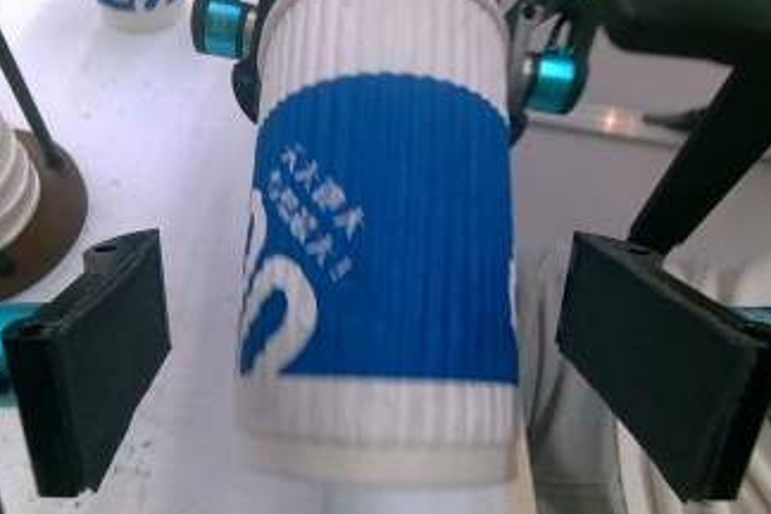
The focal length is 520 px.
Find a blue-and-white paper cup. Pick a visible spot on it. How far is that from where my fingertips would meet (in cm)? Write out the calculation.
Where the fingertips would meet: at (364, 282), depth ≈ 11.2 cm
Blue-and-white paper cup: at (377, 403), depth ≈ 8.3 cm
Ahead = object depth − fingertip depth = 8.3 − 11.2 = -2.9 cm
Right of the fingertips ≈ -0.1 cm
Down from the fingertips ≈ 1.8 cm
Total distance = √(ahead² + right² + down²) = √((-2.9)² + (-0.1)² + 1.8²) = 3.4 cm
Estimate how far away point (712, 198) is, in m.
0.428
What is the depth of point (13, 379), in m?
0.067
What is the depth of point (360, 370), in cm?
8.5
